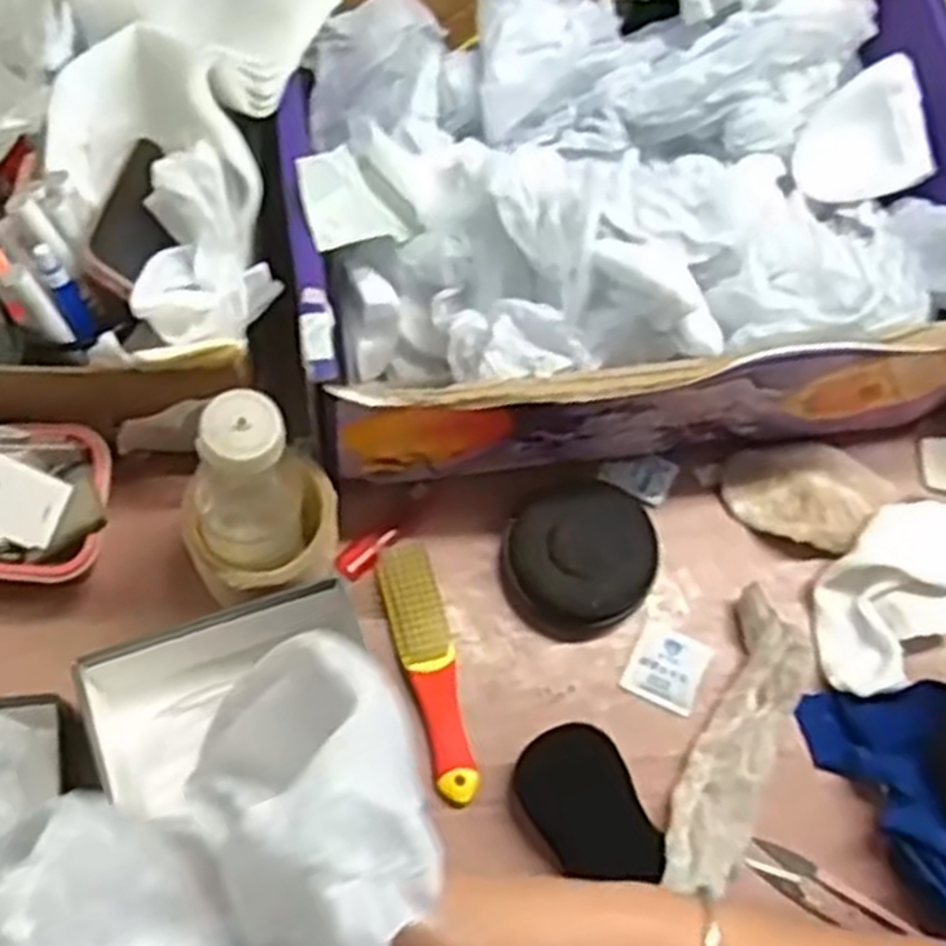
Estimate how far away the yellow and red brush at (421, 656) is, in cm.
64.8
